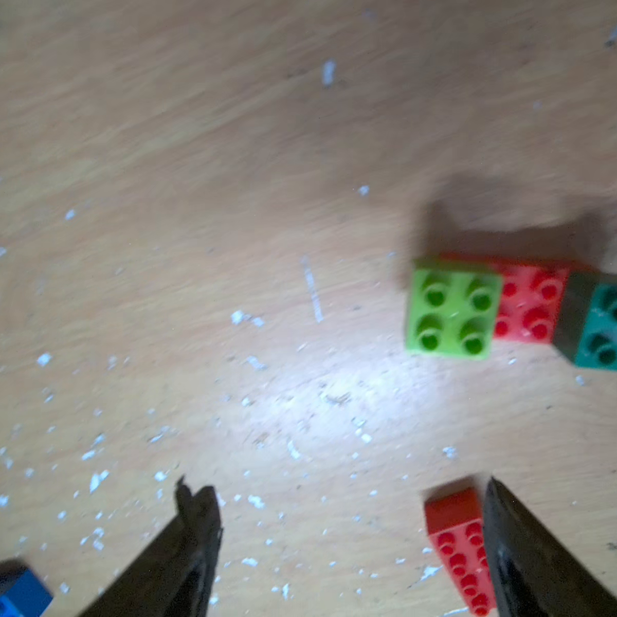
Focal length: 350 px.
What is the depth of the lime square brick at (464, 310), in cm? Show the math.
Physical size ≈ 3.1 cm
Opposite edges: (410, 304), (496, 314)
Size in pixels = √((496 - 410)² + (314 - 304)²) = 87 px
Distance from the camera = focal length × physical size / size in pixels = 350 × 3.1 / 87 = 12.5 cm
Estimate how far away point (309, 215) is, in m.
0.158
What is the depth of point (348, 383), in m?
0.182
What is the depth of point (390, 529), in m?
0.211
